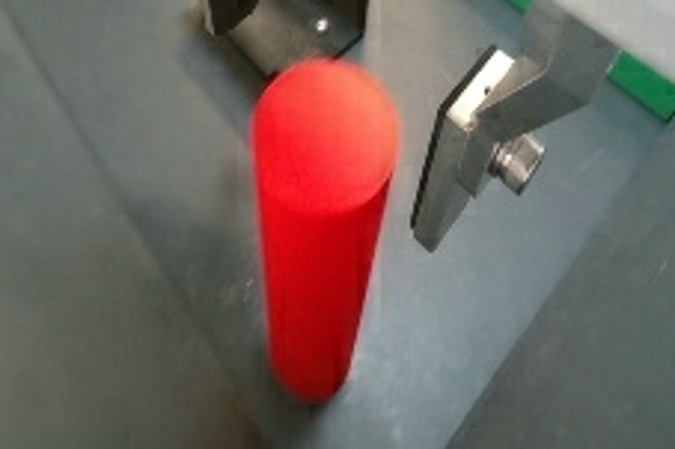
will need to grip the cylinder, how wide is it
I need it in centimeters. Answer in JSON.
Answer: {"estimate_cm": 4.0}
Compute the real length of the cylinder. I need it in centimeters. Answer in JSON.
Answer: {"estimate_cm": 15.1}
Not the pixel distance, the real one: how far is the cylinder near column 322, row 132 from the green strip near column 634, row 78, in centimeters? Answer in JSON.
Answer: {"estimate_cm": 33.4}
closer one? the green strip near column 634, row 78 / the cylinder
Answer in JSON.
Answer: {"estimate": "cylinder"}
